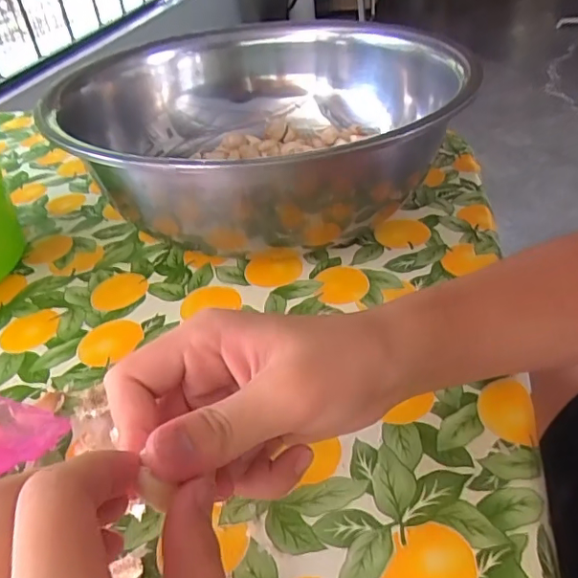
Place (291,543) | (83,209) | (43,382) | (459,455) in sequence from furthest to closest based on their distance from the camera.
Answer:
(83,209), (43,382), (459,455), (291,543)

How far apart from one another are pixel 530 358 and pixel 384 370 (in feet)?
0.421

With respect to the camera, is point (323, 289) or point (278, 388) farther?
point (323, 289)

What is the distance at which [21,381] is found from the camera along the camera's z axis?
0.376 meters

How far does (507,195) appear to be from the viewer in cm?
181.5

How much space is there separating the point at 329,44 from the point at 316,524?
52.4cm

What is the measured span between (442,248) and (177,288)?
22.8cm

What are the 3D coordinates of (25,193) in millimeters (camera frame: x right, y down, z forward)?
(-296, -107, 598)

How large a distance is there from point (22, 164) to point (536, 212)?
160.2cm

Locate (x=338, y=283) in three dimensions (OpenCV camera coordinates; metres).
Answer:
(0.040, -0.004, 0.431)

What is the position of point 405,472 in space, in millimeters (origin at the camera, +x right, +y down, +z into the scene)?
(64, 102, 296)

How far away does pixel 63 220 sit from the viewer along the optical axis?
54.7 centimetres

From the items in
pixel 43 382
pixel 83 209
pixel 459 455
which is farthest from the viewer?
pixel 83 209

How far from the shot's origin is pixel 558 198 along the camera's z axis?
1.817m

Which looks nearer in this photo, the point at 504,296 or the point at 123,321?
the point at 504,296

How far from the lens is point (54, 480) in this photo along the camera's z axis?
0.535ft

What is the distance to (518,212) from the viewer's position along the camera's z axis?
175.7cm

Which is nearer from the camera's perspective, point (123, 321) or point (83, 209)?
point (123, 321)

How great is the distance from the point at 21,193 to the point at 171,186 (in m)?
0.308

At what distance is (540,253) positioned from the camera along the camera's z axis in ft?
1.107

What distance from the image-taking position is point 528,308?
1.026 ft

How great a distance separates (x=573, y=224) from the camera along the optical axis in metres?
1.775

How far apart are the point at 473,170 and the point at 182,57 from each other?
34.6 cm
